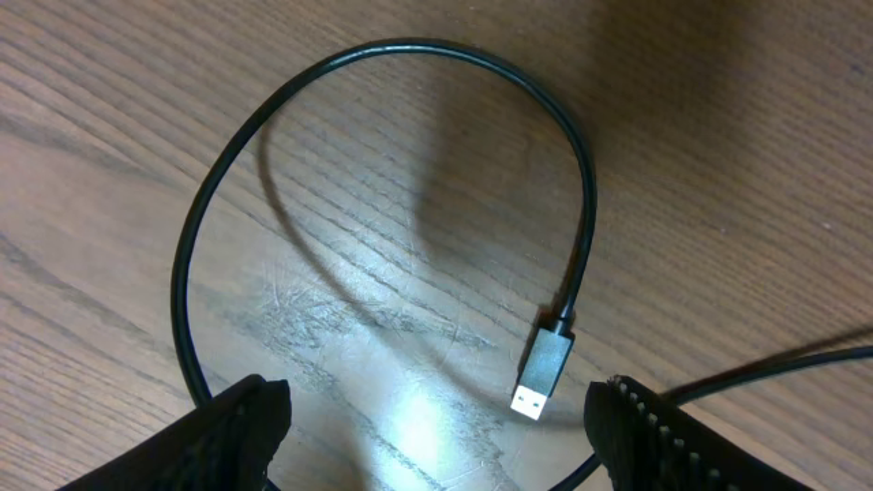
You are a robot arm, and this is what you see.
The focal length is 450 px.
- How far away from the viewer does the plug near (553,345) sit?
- 172mm
